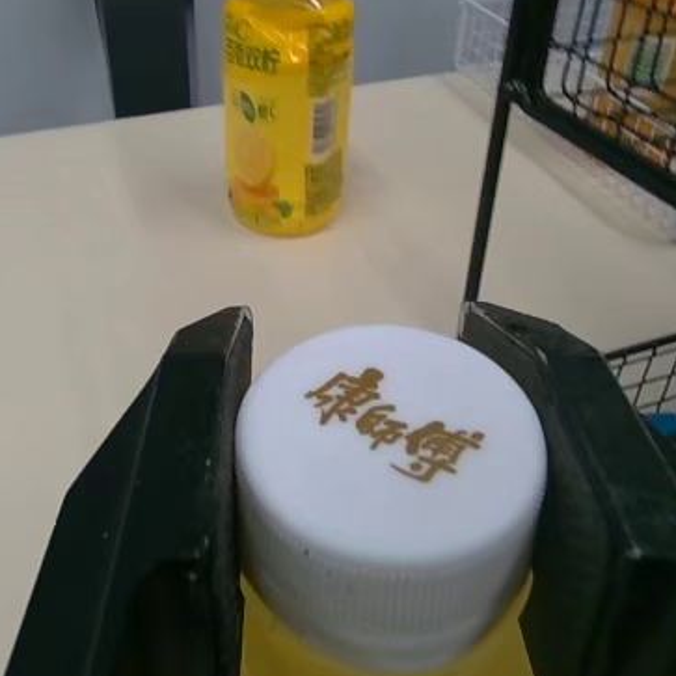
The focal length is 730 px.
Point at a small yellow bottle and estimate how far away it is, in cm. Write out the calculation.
Pixel: (287, 15)
Opposite edges: (224, 67), (351, 67)
Apparent size = 351 - 224 = 127 px
Real size ≈ 6.1 cm
Depth = focal length × real size / apparent size = 730 × 6.1 / 127 = 35.1 cm
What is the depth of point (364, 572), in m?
0.062
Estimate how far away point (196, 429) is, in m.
0.068
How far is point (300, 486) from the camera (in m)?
0.067
